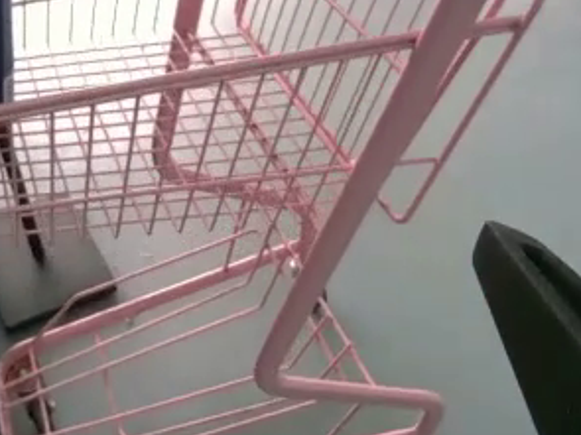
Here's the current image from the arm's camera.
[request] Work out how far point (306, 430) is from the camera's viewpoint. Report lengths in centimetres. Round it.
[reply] 104 cm.
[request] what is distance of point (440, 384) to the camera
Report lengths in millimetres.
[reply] 1172 mm.
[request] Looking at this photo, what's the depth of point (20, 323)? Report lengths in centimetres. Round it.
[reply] 109 cm.
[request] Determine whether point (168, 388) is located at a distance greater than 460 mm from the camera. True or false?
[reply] True.
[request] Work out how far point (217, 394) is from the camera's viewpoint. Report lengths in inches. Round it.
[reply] 42 in.
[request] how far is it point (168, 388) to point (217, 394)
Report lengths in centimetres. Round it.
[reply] 8 cm.
